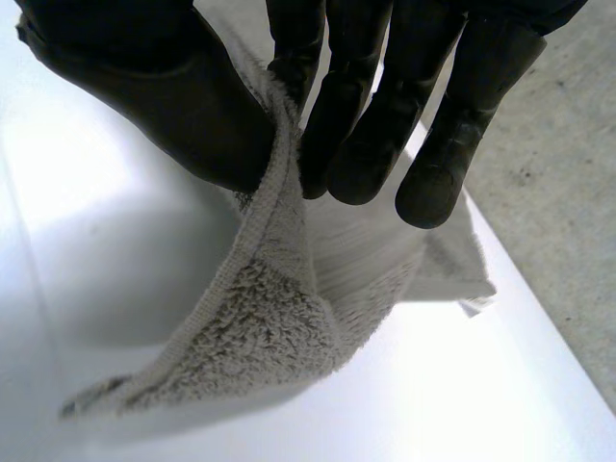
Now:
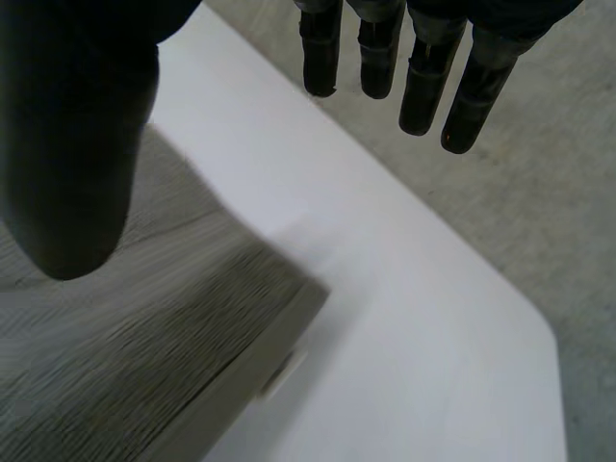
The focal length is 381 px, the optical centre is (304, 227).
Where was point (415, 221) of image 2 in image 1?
[552, 352]
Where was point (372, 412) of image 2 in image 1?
out of view
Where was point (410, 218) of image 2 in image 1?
[547, 346]
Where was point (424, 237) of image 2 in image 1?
[562, 376]
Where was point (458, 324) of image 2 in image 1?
out of view
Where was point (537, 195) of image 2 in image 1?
out of view
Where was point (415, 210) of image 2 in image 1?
[550, 336]
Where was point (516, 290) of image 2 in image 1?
out of view
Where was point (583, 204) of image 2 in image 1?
out of view
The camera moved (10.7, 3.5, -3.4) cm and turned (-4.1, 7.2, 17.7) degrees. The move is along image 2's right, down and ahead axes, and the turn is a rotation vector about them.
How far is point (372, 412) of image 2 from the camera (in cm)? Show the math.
Same point in image 1: out of view, so can't triangulate
Depth by eye ~ 24.4 cm
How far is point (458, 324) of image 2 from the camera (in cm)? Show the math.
Same point in image 1: out of view, so can't triangulate
Depth by eye ~ 38.2 cm
